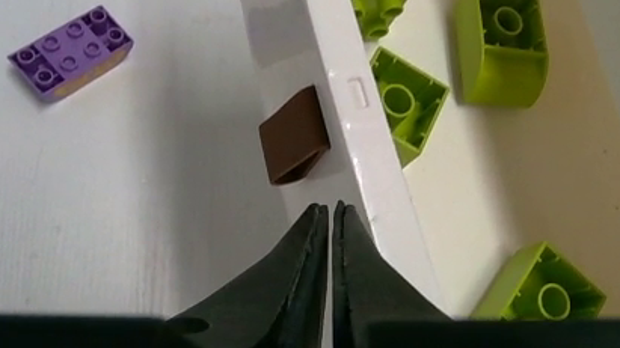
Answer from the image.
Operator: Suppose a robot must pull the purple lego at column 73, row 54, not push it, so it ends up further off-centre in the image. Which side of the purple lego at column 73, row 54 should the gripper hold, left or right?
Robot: left
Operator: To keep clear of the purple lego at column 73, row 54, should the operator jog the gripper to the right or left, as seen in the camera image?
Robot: right
